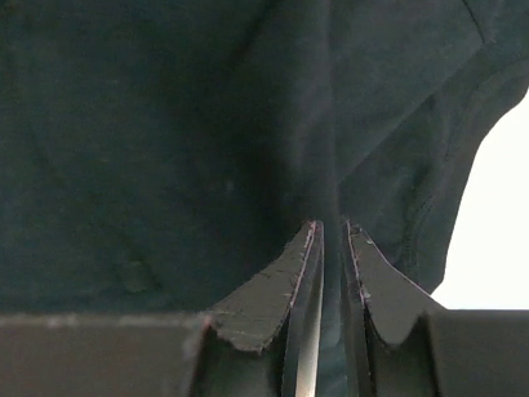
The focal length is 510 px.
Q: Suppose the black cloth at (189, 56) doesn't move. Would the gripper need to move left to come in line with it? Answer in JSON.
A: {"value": true}
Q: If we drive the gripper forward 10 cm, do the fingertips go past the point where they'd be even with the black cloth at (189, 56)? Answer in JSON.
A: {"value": true}
